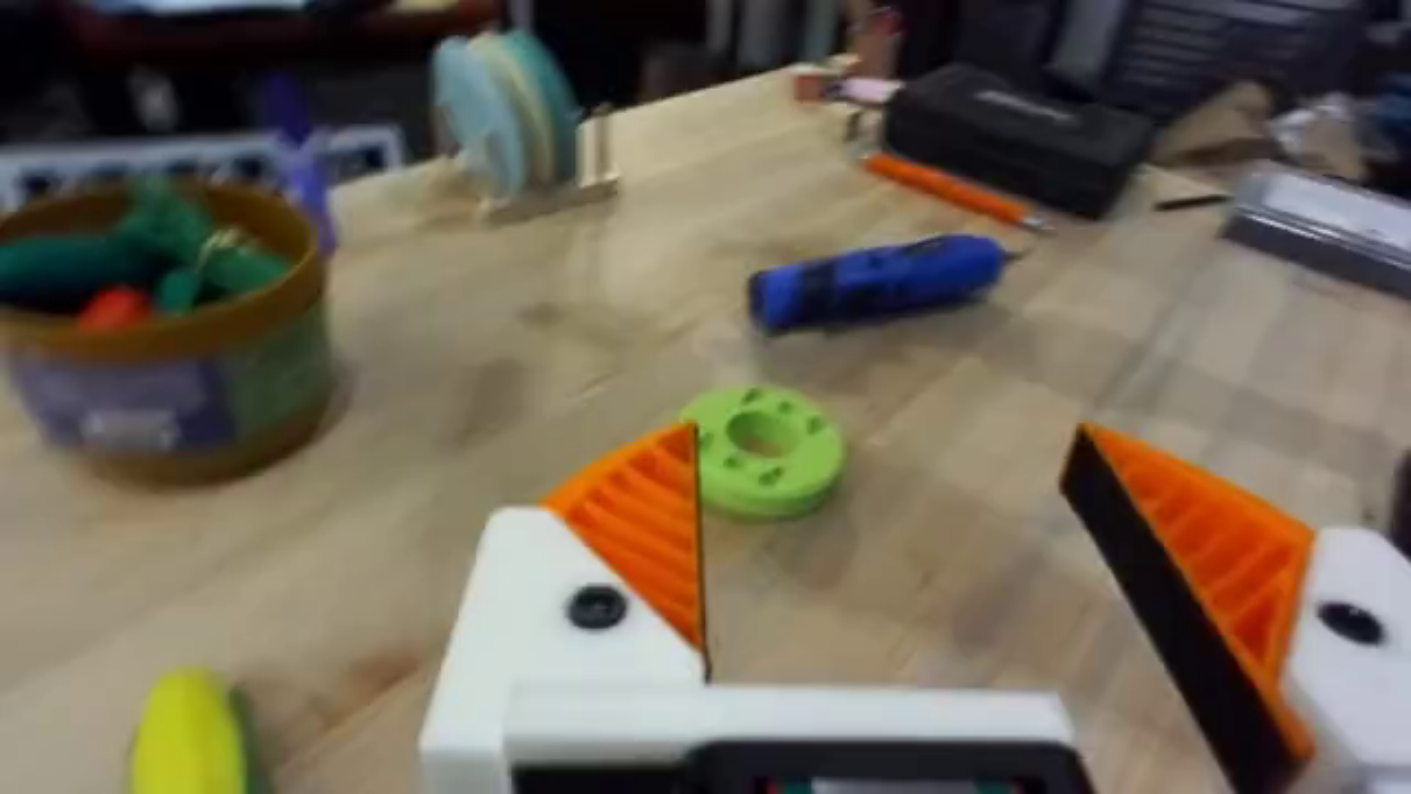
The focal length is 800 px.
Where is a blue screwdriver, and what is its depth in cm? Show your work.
Position in the image: (885, 281)
Edge pixels: (872, 247), (885, 316)
Size in the image = sqrt((885 - 872)**2 + (316 - 247)**2) = 70 px
Actual size ~ 4.8 cm
Distance = focal length * actual size / size in the image = 800 * 4.8 / 70 = 54.9 cm
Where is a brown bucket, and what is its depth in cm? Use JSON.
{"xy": [164, 362], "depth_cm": 32.6}
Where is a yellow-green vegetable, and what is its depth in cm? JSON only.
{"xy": [190, 739], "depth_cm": 25.3}
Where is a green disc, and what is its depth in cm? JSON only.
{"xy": [759, 448], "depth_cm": 43.6}
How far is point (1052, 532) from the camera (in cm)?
41.7
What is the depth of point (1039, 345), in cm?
56.1
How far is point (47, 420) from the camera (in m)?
0.343
